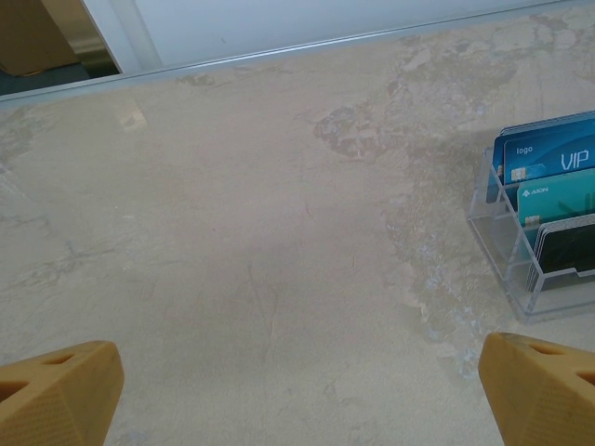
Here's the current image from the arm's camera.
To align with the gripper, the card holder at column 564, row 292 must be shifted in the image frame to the left.
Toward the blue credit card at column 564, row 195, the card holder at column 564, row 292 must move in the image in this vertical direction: up.
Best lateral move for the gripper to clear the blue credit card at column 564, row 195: left.
